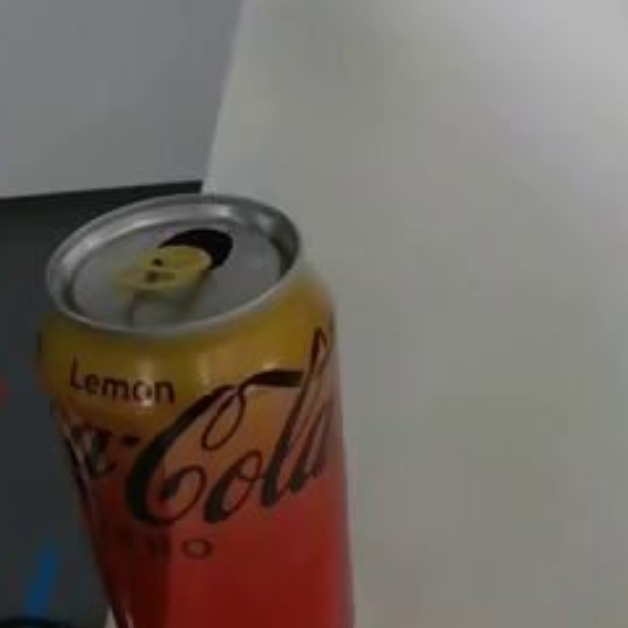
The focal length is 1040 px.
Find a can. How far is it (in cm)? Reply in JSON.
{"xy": [192, 388], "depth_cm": 21.1}
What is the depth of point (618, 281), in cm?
40.6
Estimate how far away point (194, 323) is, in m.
0.209
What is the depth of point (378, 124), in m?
0.541
